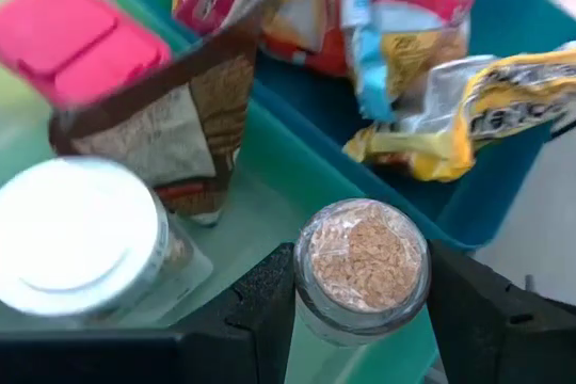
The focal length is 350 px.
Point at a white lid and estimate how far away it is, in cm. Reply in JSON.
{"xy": [69, 218], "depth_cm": 9.9}
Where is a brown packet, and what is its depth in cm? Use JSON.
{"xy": [136, 134], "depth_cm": 11.9}
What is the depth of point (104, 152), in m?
0.116
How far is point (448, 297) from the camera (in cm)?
8.2
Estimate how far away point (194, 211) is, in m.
0.187
